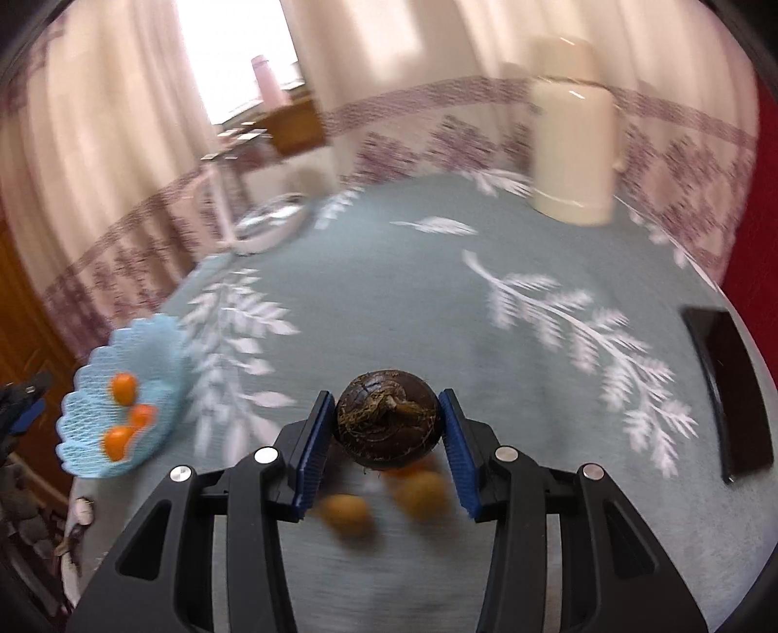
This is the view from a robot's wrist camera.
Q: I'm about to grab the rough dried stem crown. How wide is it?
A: I'd estimate 40 millimetres.
